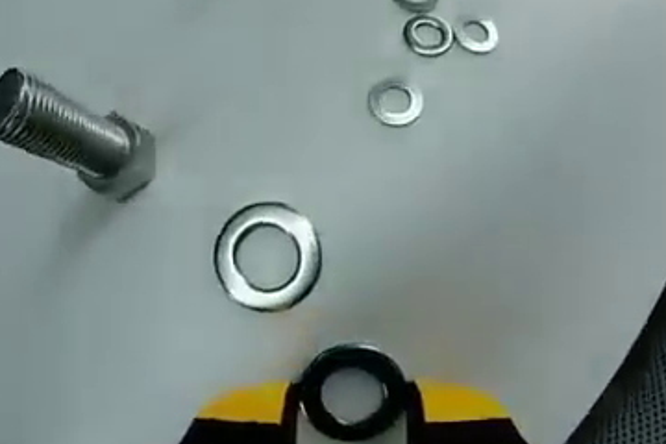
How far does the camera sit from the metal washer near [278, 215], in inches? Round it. Roughly 5 in from the viewpoint.
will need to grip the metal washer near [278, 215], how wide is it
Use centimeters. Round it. Probably around 4 cm.
